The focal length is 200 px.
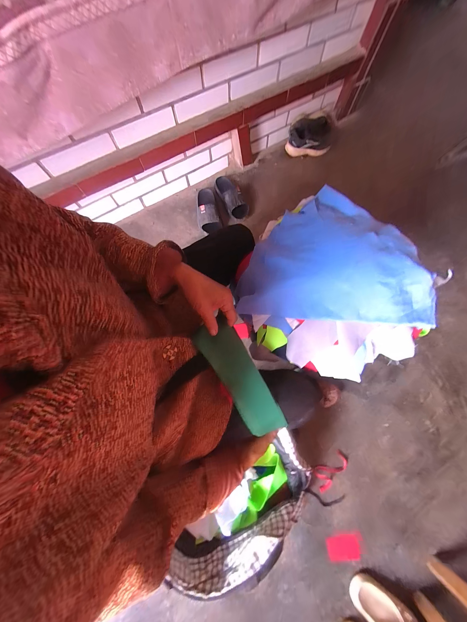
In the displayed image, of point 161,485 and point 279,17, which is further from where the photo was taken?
point 279,17

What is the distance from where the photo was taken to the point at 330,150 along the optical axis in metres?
1.081

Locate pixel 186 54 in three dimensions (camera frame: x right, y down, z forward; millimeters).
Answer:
(-136, -748, 585)

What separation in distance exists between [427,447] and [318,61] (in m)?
1.644

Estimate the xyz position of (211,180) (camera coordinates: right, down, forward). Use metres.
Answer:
(-0.118, -0.688, 1.059)

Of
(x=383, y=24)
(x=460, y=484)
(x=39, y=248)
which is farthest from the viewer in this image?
(x=383, y=24)

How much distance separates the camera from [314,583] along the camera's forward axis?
62.3cm

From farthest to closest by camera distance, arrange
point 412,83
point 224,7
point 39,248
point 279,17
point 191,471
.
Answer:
point 412,83
point 279,17
point 224,7
point 191,471
point 39,248

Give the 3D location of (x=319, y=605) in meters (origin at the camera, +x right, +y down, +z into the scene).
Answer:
(0.259, 0.892, 0.608)

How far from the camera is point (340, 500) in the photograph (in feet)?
2.235

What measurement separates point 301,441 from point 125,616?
735 millimetres

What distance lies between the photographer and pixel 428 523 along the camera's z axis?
0.661 meters

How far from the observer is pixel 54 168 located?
0.657m

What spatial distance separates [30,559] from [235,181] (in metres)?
1.286

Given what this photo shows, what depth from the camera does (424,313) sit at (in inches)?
12.05

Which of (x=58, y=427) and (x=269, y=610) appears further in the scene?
(x=269, y=610)

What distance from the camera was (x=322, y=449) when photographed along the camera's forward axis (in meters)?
0.736

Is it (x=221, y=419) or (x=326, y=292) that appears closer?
(x=326, y=292)

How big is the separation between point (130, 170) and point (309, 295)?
2.729ft

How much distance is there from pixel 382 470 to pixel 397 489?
0.068 m

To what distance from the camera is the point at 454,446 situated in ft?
2.360

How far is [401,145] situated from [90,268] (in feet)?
5.079

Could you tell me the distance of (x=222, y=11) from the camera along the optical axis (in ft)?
1.826
